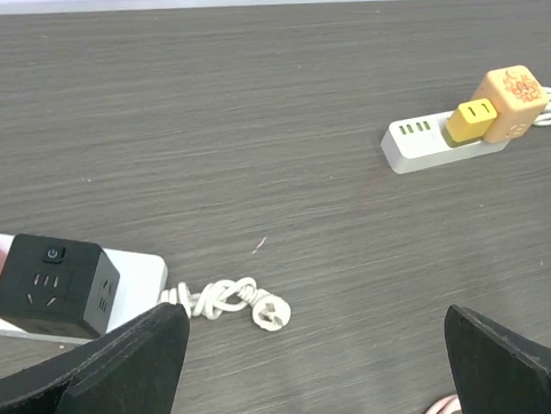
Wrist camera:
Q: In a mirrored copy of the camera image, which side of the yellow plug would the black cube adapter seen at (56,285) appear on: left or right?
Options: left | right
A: right
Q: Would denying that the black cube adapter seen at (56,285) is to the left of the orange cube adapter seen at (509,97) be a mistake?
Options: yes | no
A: yes
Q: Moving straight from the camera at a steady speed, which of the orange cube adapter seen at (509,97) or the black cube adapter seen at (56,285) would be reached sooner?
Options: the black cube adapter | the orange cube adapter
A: the black cube adapter
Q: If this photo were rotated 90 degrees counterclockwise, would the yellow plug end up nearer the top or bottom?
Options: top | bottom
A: top
